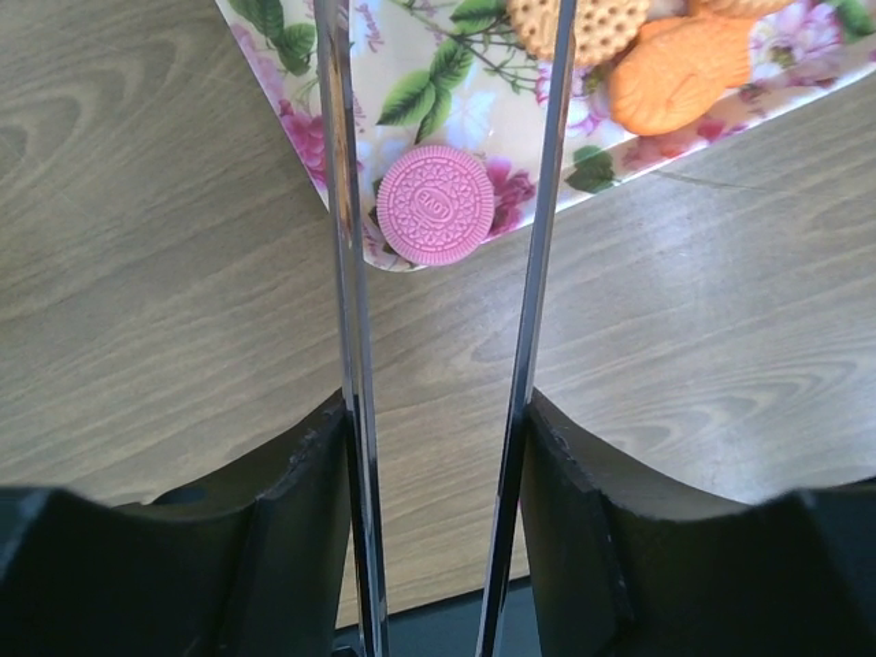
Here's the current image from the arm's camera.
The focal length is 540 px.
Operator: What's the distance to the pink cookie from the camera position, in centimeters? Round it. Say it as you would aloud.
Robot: Twenty centimetres.
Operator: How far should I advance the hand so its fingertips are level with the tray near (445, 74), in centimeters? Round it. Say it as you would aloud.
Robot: Eleven centimetres.
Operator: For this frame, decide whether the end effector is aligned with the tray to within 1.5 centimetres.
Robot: No.
